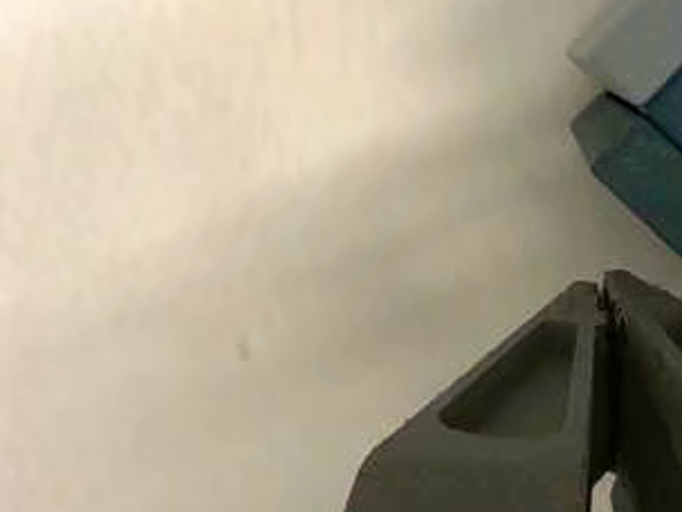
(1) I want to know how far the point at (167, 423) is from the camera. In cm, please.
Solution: I'd say 24.2 cm.
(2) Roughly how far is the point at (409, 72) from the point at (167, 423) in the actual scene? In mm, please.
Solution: They're about 99 mm apart.
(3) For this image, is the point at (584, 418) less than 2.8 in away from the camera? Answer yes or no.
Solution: no
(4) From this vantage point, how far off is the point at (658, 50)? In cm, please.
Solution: Maybe 12.7 cm.
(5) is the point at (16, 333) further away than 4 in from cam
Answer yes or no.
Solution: yes
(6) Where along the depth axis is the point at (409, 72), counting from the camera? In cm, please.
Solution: 21.5 cm from the camera.
